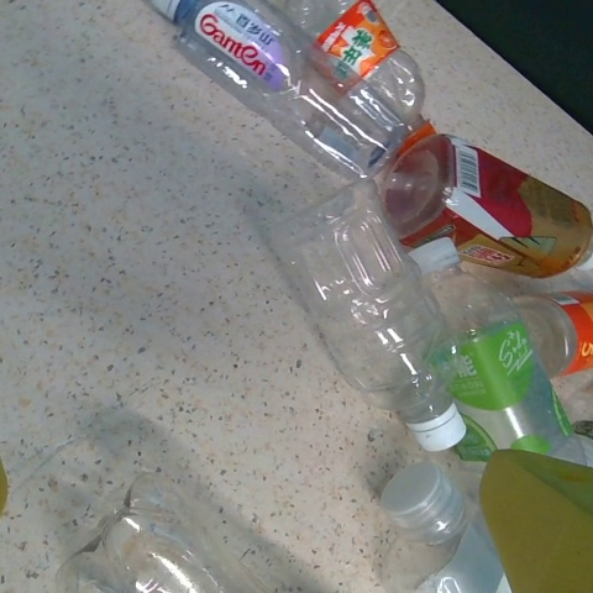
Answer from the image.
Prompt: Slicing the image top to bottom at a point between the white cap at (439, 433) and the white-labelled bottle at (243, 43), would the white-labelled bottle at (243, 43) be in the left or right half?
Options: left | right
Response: left

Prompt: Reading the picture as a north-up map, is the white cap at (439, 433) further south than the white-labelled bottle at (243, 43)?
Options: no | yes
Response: yes

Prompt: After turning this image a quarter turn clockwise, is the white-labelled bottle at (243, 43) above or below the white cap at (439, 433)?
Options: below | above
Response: above

